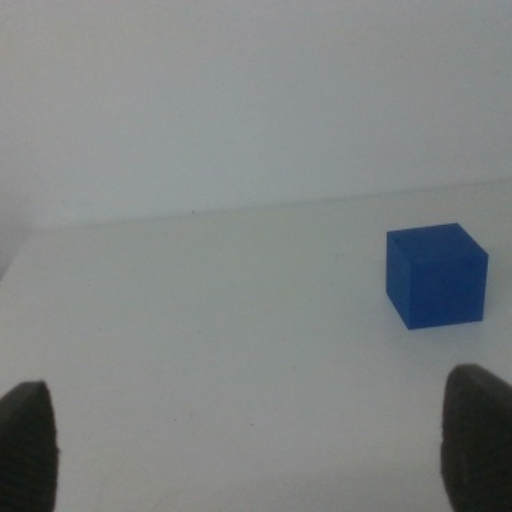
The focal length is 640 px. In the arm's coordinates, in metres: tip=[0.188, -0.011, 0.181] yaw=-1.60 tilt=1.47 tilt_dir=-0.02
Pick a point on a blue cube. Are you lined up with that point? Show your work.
Blue cube: pixel (437, 258)
Going straight down, the gripper lands: below the image
Gap right in the image ≈ 0.119 m
Gap up in the image ≈ 0.279 m
Image right, in the arm's axes = (cos(yaw), sin(yaw)) = (cos(-1.60), sin(-1.60)) = (-0.029, -1.000)
Image up, in the arm's axes = (-sin(yaw), cos(yaw)) = (1.000, -0.029)
Move = gap right × image right + gap up × image up = 0.119 × (-0.029, -1.000) + 0.279 × (1.000, -0.029) = (0.276, -0.127) m
Target = tip + move = (0.188, -0.011) + (0.276, -0.127) = (0.464, -0.138) m
Distance to move = √(0.276² + (-0.127)²) = 0.304 m
Lined up (within 0.02 m)? 0.304 ≥ 0.02, so no
